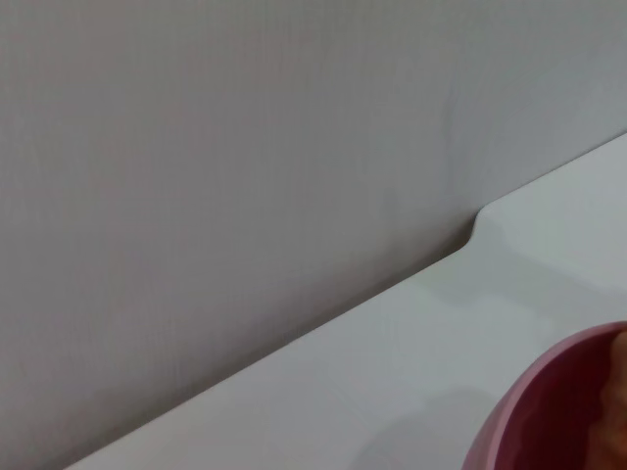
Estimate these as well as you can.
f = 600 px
Which is more close to camera, the point at (123, 30) or the point at (506, 30)?
Answer:
The nearer one is the point at (123, 30).
Which is more close to camera, the point at (22, 149) or the point at (503, 150)?
Answer:
The nearer one is the point at (22, 149).
Which is more close to camera, the point at (422, 36) or the point at (484, 333)?
Answer:
The nearer one is the point at (422, 36).
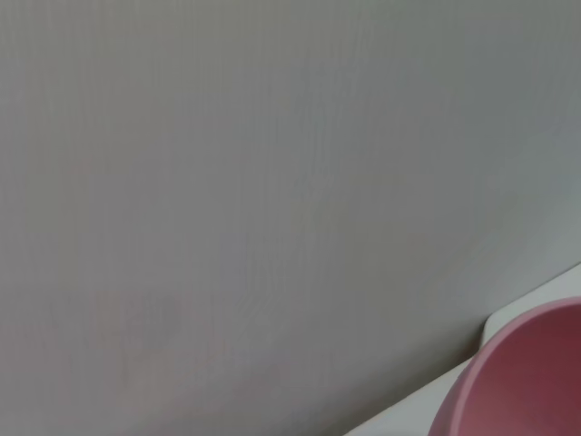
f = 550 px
Which is more close to camera, the point at (311, 123) or the point at (416, 145)?
Answer:
The nearer one is the point at (311, 123).
Which is more close to camera, the point at (395, 81) or the point at (536, 207)?
Answer:
The nearer one is the point at (395, 81).
Which is more close to camera, the point at (255, 302) or the point at (113, 163)?
Answer:
The nearer one is the point at (113, 163).
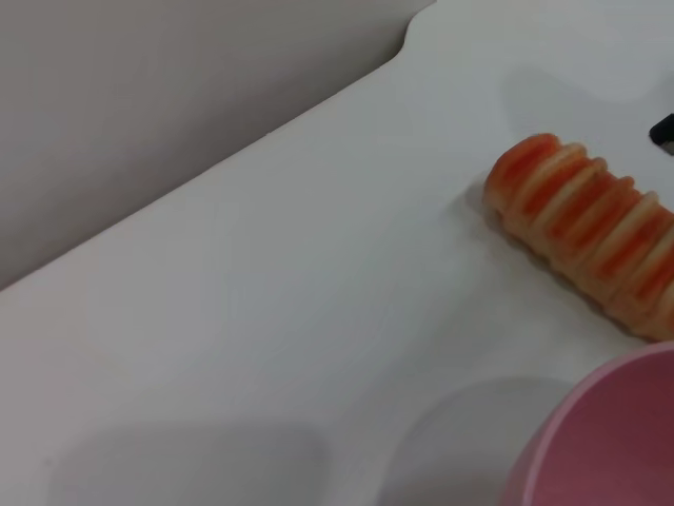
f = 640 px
Which is more close to camera, the point at (222, 272) or the point at (611, 112)?
Answer:
The nearer one is the point at (222, 272).
Which is more close to camera, the point at (209, 119) or the point at (530, 27)?
Answer:
The nearer one is the point at (209, 119).
